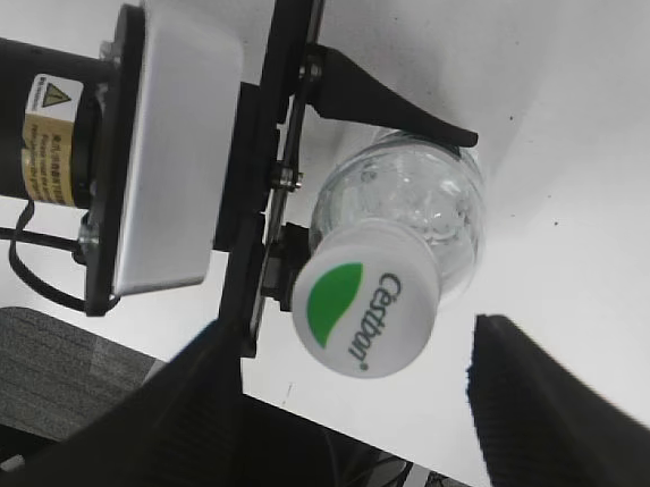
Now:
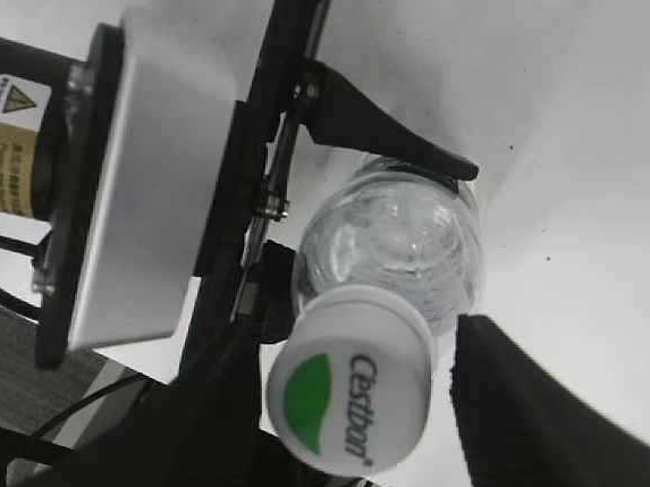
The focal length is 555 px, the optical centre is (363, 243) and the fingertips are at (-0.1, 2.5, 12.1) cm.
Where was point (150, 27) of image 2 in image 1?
[166, 3]
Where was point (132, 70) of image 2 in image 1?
[153, 38]
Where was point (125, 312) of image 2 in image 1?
[161, 258]
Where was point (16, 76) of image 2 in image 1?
[51, 75]
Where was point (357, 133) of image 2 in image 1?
[360, 106]
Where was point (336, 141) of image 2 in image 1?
[341, 116]
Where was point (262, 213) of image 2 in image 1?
[277, 185]
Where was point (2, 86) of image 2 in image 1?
[40, 84]
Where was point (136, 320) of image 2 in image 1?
[171, 266]
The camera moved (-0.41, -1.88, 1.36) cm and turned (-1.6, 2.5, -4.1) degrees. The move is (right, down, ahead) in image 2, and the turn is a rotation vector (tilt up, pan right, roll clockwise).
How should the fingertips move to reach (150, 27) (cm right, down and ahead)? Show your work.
Match in image 1: (166, 3)
Lens distortion: small
Without the rotation = (166, 3) rotated by (1.6, -2.5, 4.1) degrees = (154, -35)
Shift in y = -35 - 27 = -62 px
Pixels from centre = -35 - 243 = -278 px
Depth = (focal length × move down - pixels from centre × move ahead) / shift = (555 × (-1.88) - (-278) × 1.36) / (-62) = (-1043.4 - (-378.08)) / (-62) = -665.32 / (-62) = 10.7 cm
Right of the camera = (x - centre x) × depth / focal length = (150 - 363) × 10.7 / 555 = -4.1 cm
Down from the camera = (y - centre y) × depth / focal length = (27 - 243) × 10.7 / 555 = -4.2 cm
Offset = (right, down, depth) - fingertips = (-4.1, -4.2, 10.7) - (-0.1, 2.5, 12.1) = (-4.0, -6.7, -1.4) cm
Between the fingers? no
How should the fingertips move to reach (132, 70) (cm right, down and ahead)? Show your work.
Match in image 1: (153, 38)
Lens distortion: small
Without the rotation = (153, 38) rotated by (1.6, -2.5, 4.1) degrees = (139, 1)
Shift in y = 1 - 70 = -69 px
Pixels from centre = 1 - 243 = -242 px
Depth = (focal length × move down - pixels from centre × move ahead) / shift = (555 × (-1.88) - (-242) × 1.36) / (-69) = (-1043.4 - (-329.12)) / (-69) = -714.28 / (-69) = 10.4 cm
Right of the camera = (x - centre x) × depth / focal length = (132 - 363) × 10.4 / 555 = -4.3 cm
Down from the camera = (y - centre y) × depth / focal length = (70 - 243) × 10.4 / 555 = -3.2 cm
Offset = (right, down, depth) - fingertips = (-4.3, -3.2, 10.4) - (-0.1, 2.5, 12.1) = (-4.2, -5.7, -1.7) cm
Between the fingers? no
